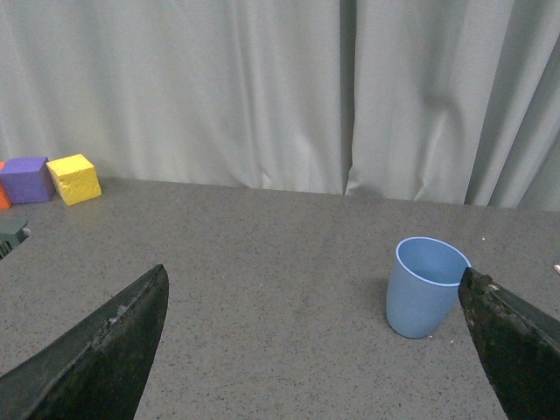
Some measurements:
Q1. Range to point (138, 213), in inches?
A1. From the viewpoint of this photo, point (138, 213) is 23.9 in away.

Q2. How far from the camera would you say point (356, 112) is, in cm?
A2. The distance between the lens and point (356, 112) is 57.4 cm.

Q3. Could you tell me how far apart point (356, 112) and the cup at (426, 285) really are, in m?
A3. Point (356, 112) and the cup at (426, 285) are 0.335 m apart.

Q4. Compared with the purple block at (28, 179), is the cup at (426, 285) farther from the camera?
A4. No

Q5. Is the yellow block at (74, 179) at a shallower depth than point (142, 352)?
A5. No

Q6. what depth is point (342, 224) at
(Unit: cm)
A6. Point (342, 224) has a depth from the camera of 60.4 cm.

